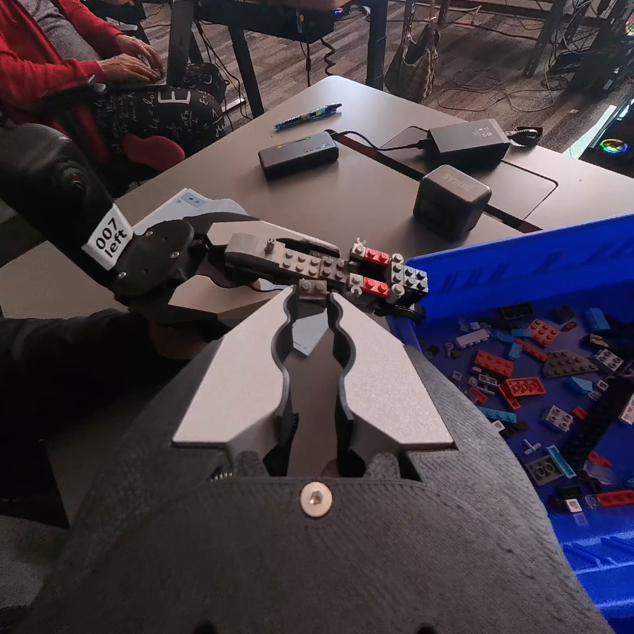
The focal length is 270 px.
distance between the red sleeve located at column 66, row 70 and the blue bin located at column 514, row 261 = 135.6 centimeters
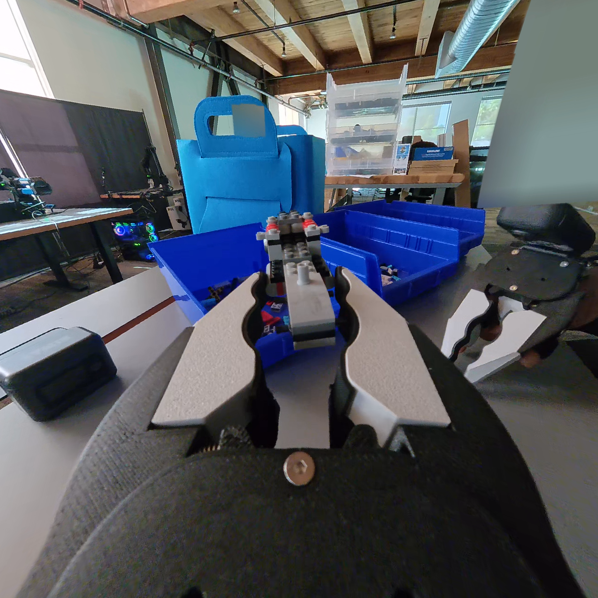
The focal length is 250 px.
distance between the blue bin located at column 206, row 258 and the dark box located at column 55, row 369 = 27.8 centimeters
